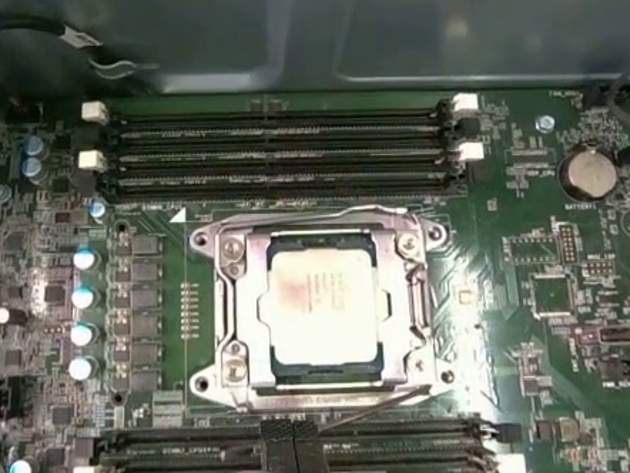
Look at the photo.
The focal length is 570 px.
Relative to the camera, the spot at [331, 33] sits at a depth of 0.200 m.
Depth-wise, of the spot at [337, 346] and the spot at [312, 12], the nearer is the spot at [312, 12].
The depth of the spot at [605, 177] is 0.241 m.
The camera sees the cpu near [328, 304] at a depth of 0.217 m.
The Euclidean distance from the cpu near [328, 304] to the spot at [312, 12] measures 0.105 m.
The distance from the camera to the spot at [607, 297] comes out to 0.238 m.
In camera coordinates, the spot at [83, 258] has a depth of 0.210 m.
